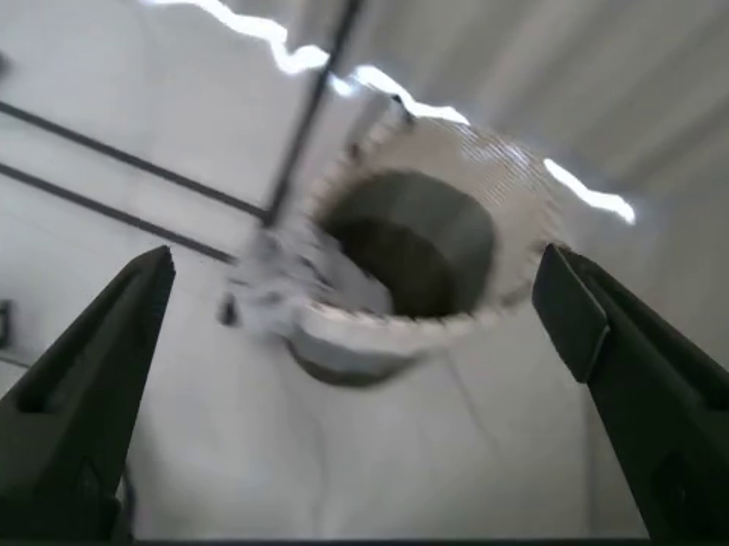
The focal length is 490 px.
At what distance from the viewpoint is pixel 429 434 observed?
1.084m

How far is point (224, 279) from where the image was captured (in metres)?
1.049

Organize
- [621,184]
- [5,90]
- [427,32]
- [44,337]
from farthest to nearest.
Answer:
[621,184] → [427,32] → [5,90] → [44,337]

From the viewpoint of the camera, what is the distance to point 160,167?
1.097 meters

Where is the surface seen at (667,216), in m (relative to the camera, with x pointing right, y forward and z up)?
(0.763, 1.313, 0.145)

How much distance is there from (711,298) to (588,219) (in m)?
0.479

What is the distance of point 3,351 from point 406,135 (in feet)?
2.672

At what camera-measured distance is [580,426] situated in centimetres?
123.4

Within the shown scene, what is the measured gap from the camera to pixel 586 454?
119.8 cm

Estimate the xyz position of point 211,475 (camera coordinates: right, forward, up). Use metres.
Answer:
(-0.287, 0.890, -0.380)

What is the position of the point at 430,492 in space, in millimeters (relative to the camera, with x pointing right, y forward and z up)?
(134, 1034, -457)

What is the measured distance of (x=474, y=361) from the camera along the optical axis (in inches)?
47.21

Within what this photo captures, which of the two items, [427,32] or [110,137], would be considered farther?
[427,32]

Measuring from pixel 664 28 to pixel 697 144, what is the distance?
0.354m

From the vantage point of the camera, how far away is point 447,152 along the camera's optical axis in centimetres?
90.1

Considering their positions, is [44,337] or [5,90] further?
[5,90]

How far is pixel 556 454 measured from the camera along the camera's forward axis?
1179 mm

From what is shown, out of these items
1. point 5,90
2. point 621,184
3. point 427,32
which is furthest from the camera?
point 621,184

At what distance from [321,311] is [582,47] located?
3.198 ft

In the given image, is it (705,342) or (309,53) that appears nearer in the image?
(705,342)

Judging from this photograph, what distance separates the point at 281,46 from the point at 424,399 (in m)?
1.001

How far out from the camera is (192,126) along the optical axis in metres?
1.173

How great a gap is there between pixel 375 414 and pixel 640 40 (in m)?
1.010
